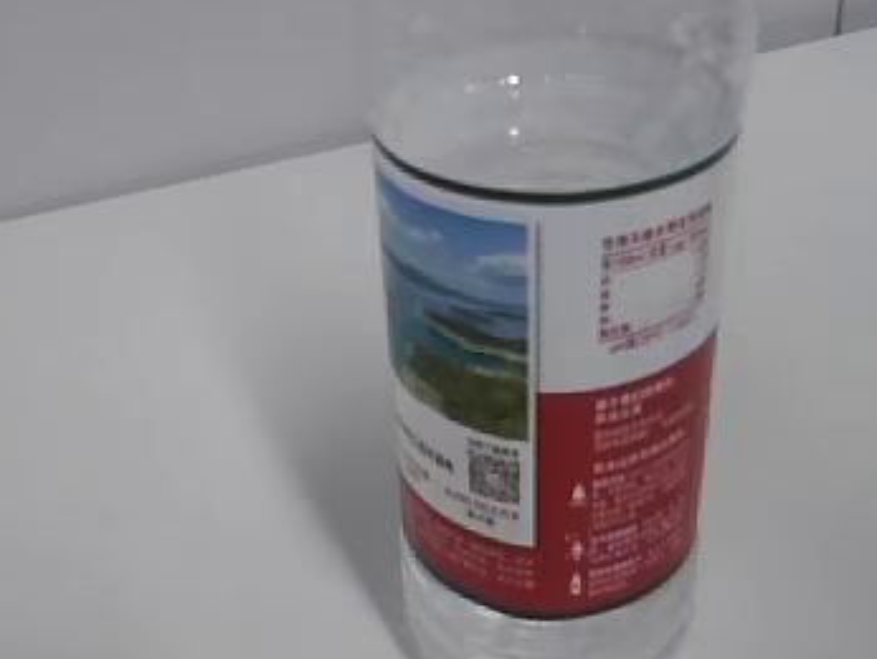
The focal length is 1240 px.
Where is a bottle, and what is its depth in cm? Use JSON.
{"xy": [551, 307], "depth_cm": 19.4}
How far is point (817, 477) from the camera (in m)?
0.31
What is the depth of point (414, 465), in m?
0.23
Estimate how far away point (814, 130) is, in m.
0.48
